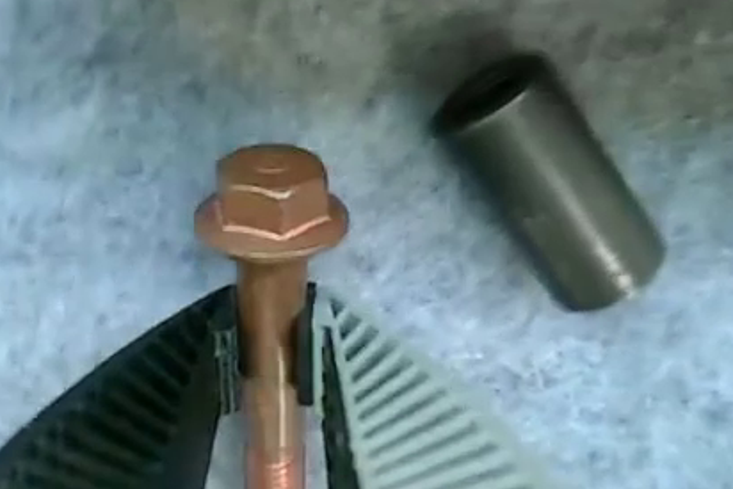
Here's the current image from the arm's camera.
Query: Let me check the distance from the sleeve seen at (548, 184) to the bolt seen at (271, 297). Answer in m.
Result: Around 0.040 meters, point to point.
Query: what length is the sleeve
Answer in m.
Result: Estimated 0.036 meters.
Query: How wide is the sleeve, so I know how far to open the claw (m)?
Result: Something like 0.016 meters.
